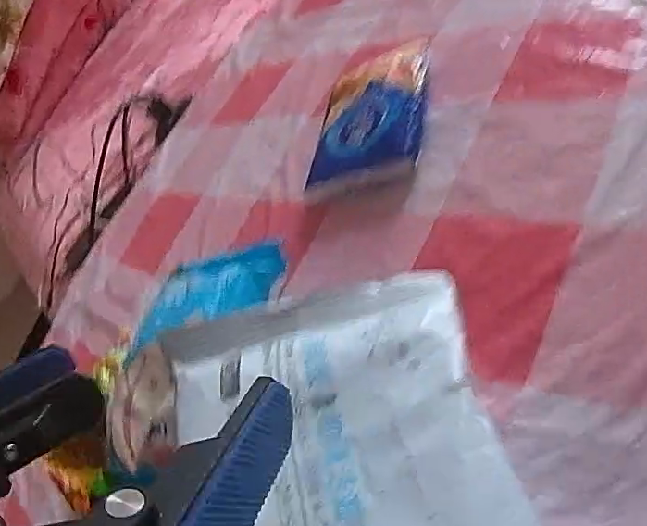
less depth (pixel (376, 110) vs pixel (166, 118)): pixel (376, 110)
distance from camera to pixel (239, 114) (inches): 15
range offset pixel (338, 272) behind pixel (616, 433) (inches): 4
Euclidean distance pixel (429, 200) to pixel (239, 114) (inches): 8
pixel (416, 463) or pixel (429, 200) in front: pixel (416, 463)
